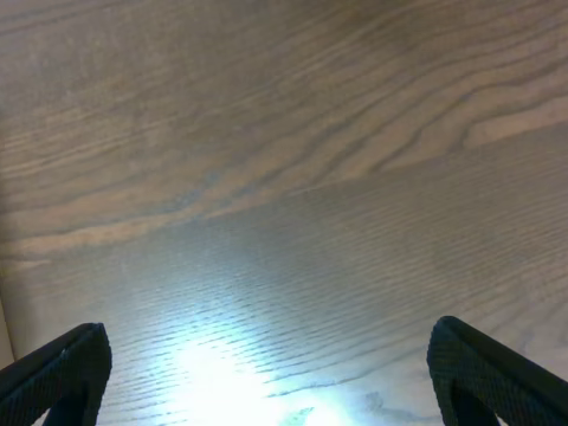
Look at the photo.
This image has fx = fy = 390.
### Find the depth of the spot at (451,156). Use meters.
Roughly 0.314 m.

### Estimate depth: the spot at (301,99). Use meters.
Around 0.312 m.

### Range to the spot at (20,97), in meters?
The spot at (20,97) sits about 0.313 m away.

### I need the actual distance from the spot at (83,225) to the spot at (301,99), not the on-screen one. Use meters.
Best guess: 0.212 m.

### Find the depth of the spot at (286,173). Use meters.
Somewhere near 0.316 m.

